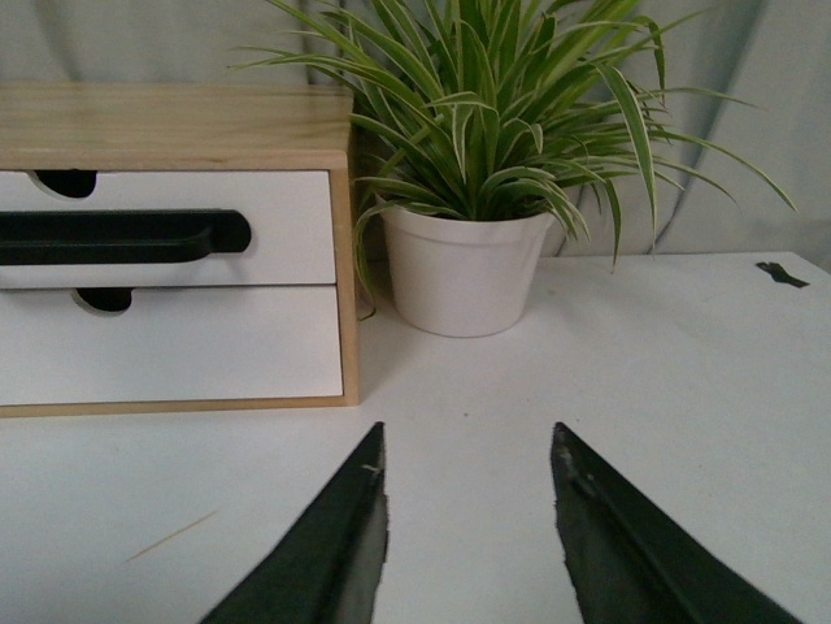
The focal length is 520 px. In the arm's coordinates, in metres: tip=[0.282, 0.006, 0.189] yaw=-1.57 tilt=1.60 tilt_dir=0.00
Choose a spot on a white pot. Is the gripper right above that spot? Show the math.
White pot: pixel (462, 273)
Spot straight below the gripper: below the picture
Gap right in the picture: about 0.034 m
Gap up in the picture: about 0.346 m
Picture right, in the arm's axes = (cos(yaw), sin(yaw)) = (cos(-1.57), sin(-1.57)) = (0.001, -1.000)
Picture up, in the arm's axes = (-sin(yaw), cos(yaw)) = (1.000, 0.001)
Move = gap right * picture right + gap up * picture up = 0.034 * (0.001, -1.000) + 0.346 * (1.000, 0.001) = (0.346, -0.034) m
New position = tip + move = (0.282, 0.006) + (0.346, -0.034) = (0.628, -0.028) m
Length of the move = sqrt(0.346^2 + (-0.034)^2) = 0.348 m
Lined up (within 0.02 m)? 0.348 >= 0.02, so no
